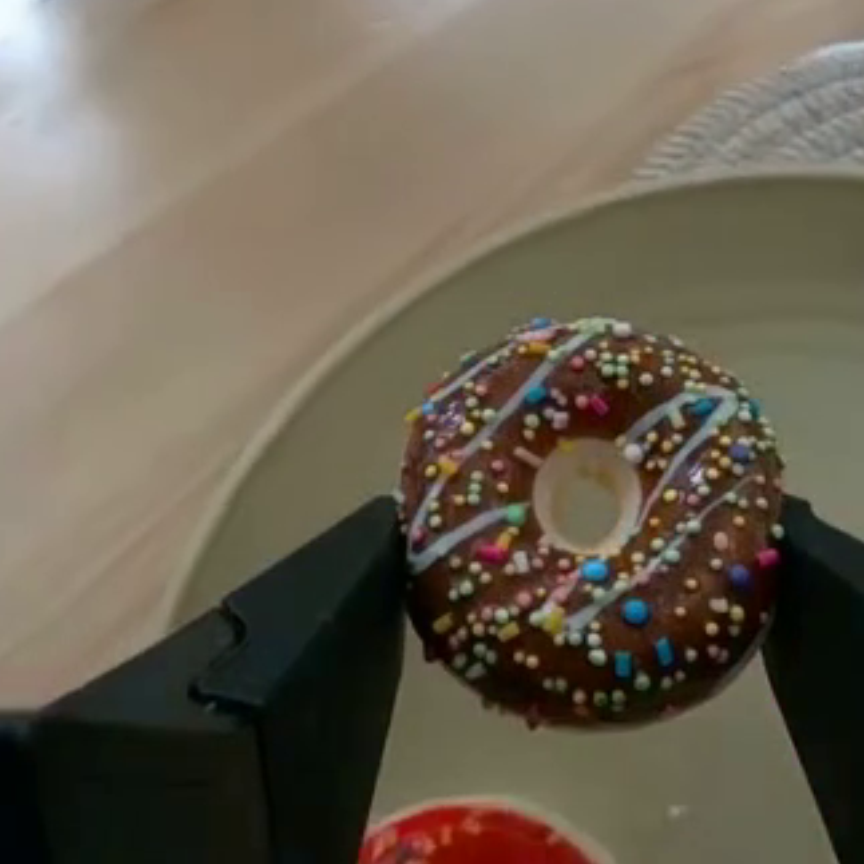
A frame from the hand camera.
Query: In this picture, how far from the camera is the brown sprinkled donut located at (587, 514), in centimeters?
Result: I'd estimate 10.1 centimeters.
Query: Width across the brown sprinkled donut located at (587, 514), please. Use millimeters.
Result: I'd put it at 41 millimeters.
